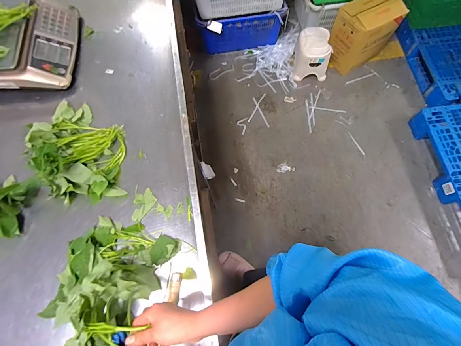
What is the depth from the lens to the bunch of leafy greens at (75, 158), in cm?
72.7
